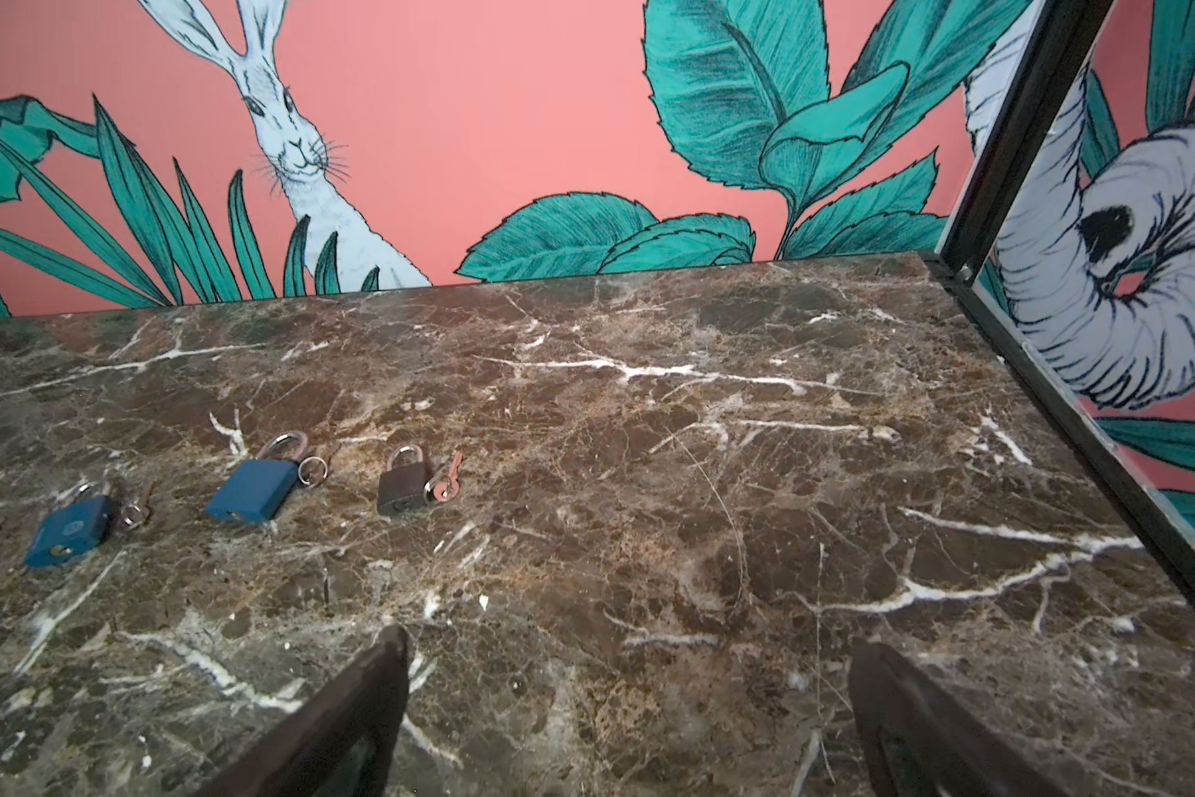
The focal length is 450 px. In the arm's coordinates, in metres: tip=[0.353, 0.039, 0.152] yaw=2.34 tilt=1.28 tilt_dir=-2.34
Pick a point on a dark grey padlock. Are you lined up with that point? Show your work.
Dark grey padlock: at (402, 483)
Going straight down, the gripper lands at: (652, 794)
Gap right in the image ≈ -0.159 m
Gap up in the image ≈ 0.155 m
Image right, in the arm's axes = (cos(yaw), sin(yaw)) = (cos(2.34), sin(2.34)) = (-0.696, 0.718)
Image up, in the arm's axes = (-sin(yaw), cos(yaw)) = (-0.718, -0.696)
Move = gap right * image right + gap up * image up = -0.159 * (-0.696, 0.718) + 0.155 * (-0.718, -0.696) = (-0.001, -0.222) m
Target = tip + move = (0.353, 0.039) + (-0.001, -0.222) = (0.352, -0.183) m
Length of the move = sqrt((-0.001)^2 + (-0.222)^2) = 0.222 m
Lined up (within 0.02 m)? 0.222 >= 0.02, so no
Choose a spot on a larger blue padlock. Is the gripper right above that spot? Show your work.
Larger blue padlock: at (256, 488)
Going straight down, the gripper lands at: (652, 794)
Gap right in the image ≈ -0.262 m
Gap up in the image ≈ 0.158 m
Image right, in the arm's axes = (cos(yaw), sin(yaw)) = (cos(2.34), sin(2.34)) = (-0.696, 0.718)
Image up, in the arm's axes = (-sin(yaw), cos(yaw)) = (-0.718, -0.696)
Move = gap right * image right + gap up * image up = -0.262 * (-0.696, 0.718) + 0.158 * (-0.718, -0.696) = (0.069, -0.298) m
Target = tip + move = (0.353, 0.039) + (0.069, -0.298) = (0.422, -0.259) m
Length of the move = sqrt(0.069^2 + (-0.298)^2) = 0.306 m
Lined up (within 0.02 m)? 0.306 >= 0.02, so no
